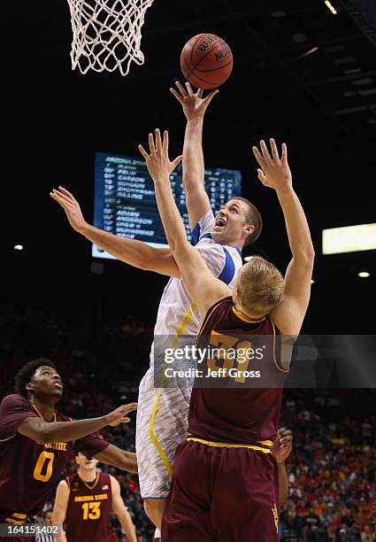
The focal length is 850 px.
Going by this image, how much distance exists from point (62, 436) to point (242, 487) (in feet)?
5.65

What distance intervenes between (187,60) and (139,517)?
8.24 m

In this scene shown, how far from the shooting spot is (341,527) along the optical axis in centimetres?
1248

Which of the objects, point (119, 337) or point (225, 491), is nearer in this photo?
point (225, 491)

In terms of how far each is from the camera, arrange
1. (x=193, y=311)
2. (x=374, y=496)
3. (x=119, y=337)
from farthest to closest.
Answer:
(x=119, y=337) → (x=374, y=496) → (x=193, y=311)

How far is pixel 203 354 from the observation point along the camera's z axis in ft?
10.3

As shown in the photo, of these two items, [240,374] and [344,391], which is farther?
[344,391]

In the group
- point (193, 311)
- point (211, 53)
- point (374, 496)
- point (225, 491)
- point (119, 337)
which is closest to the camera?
point (225, 491)

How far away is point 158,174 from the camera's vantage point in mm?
3307

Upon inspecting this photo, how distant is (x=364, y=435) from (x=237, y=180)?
249 inches

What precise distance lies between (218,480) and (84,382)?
1209 cm

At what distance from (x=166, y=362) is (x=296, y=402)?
13207 millimetres

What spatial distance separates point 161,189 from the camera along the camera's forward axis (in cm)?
328

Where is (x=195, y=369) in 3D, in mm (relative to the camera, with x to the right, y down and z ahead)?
(31, 385, 3301)

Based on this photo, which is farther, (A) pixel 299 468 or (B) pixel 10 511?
(A) pixel 299 468

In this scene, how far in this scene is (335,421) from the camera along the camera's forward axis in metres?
16.2

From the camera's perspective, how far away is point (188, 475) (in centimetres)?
297

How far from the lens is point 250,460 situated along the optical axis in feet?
9.74

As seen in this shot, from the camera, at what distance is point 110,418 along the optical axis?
4020 mm

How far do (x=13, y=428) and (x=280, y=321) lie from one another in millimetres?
2193

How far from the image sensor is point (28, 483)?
4836 mm

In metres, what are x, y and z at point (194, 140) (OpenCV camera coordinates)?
(0.03, -0.64, 4.14)

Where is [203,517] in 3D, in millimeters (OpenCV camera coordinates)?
(52, 851, 2920)
